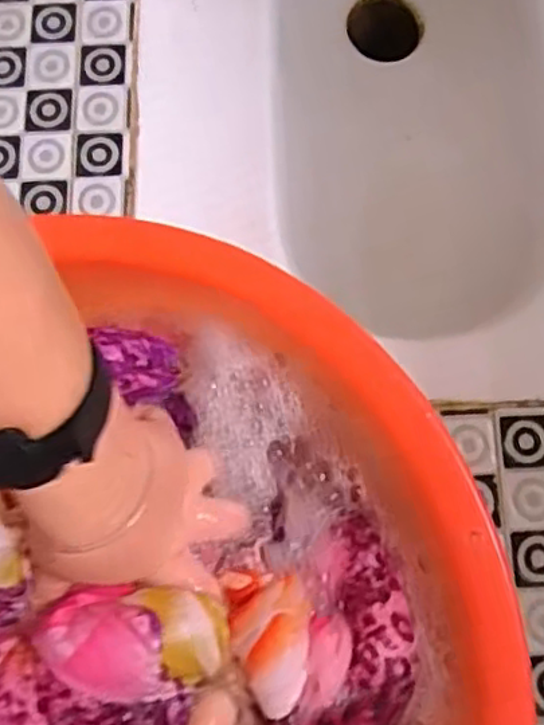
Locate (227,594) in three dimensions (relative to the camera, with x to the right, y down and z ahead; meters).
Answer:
(-0.021, 0.117, 0.435)

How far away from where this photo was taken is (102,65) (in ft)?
1.872

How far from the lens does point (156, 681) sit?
40.7 centimetres

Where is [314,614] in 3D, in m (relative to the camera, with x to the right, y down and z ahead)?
(0.023, 0.124, 0.420)

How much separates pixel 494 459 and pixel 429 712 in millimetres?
166

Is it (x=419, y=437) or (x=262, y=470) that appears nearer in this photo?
(x=419, y=437)

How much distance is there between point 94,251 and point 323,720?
259 mm

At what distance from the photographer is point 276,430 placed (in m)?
0.447

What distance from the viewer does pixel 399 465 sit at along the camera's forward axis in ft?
1.337

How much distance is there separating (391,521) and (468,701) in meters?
0.089

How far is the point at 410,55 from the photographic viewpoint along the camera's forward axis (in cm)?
71.8

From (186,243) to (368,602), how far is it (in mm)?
204

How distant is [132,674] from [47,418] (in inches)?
6.34

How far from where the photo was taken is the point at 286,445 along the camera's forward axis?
44.6cm

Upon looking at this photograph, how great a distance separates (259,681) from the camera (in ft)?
1.340

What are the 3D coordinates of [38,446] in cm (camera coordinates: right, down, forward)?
(-8.8, 3.0, 31.6)

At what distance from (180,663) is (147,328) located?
0.180 metres

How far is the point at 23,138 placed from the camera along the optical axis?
1.862 ft

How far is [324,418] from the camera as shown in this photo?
44.6 cm
